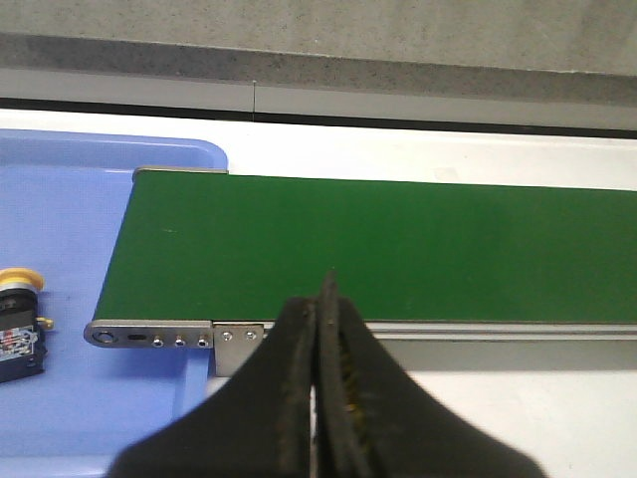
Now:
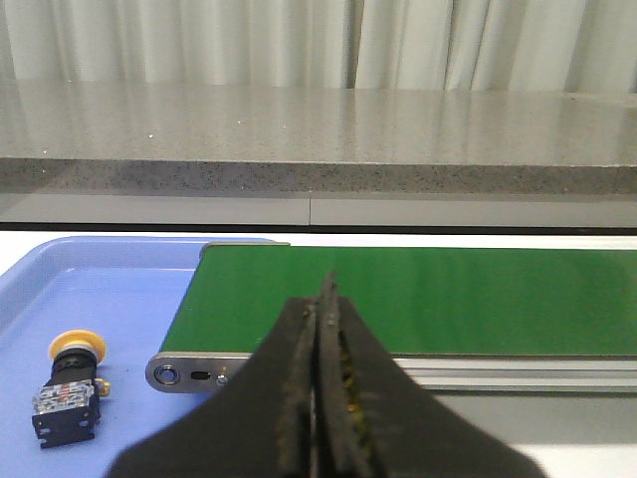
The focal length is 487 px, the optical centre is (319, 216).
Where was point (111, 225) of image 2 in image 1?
[34, 103]
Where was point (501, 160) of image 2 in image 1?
[458, 58]
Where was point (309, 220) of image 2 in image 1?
[252, 108]
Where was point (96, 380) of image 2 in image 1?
[38, 321]
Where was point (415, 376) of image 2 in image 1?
hidden
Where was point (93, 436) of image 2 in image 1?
[43, 371]
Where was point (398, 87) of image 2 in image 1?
out of view
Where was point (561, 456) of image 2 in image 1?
[452, 383]
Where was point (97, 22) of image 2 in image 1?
out of view
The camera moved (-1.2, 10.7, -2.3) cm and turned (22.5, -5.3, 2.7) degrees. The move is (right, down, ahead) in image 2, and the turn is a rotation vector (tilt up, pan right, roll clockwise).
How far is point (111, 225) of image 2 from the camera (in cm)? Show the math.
Match in image 1: (34, 103)
Lens distortion: small
With the camera's turn undone = (34, 103) rotated by (-22.5, 5.3, -2.7) degrees = (93, 310)
Shift in y = 310 − 225 = 85 px
Pixels from centre = 310 − 216 = 94 px
Depth = (focal length × move down − pixels from centre × move ahead) ÷ shift = (487 × 10.7 − 94 × (-2.3)) ÷ 85 = (5210.9 − (-216.2)) ÷ 85 = 5427.1 ÷ 85 = 63.8 cm
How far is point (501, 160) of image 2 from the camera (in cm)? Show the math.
Match in image 1: (458, 58)
Lens distortion: small
With the camera's turn undone = (458, 58) rotated by (-22.5, 5.3, -2.7) degrees = (497, 246)
Shift in y = 246 − 160 = 86 px
Pixels from centre = 246 − 216 = 30 px
Depth = (focal length × move down − pixels from centre × move ahead) ÷ shift = (487 × 10.7 − 30 × (-2.3)) ÷ 86 = (5210.9 − (-69)) ÷ 86 = 5279.9 ÷ 86 = 61.4 cm
